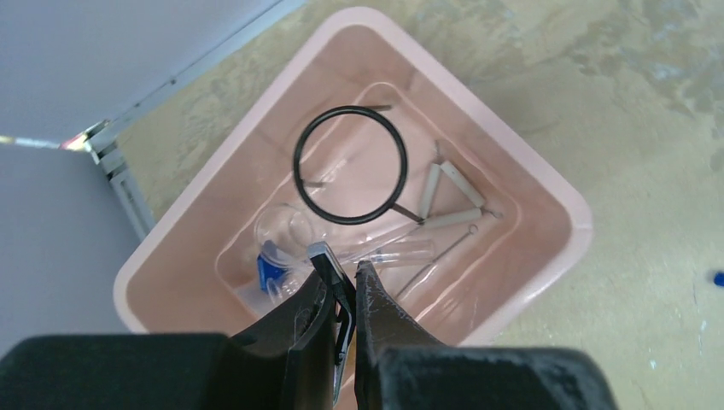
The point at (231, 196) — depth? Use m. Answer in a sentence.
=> Looking through the camera, the point at (231, 196) is about 0.300 metres away.
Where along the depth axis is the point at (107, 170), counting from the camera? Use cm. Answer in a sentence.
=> The camera is separated from the point at (107, 170) by 46.8 centimetres.
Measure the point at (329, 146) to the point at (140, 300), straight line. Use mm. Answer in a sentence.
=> The point at (329, 146) and the point at (140, 300) are 211 millimetres apart.
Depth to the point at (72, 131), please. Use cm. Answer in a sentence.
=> The z-distance from the camera to the point at (72, 131) is 44.3 centimetres.
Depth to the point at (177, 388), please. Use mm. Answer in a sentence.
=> Seen from the camera, the point at (177, 388) lies at a depth of 30 millimetres.
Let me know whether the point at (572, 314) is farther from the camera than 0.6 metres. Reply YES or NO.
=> NO.
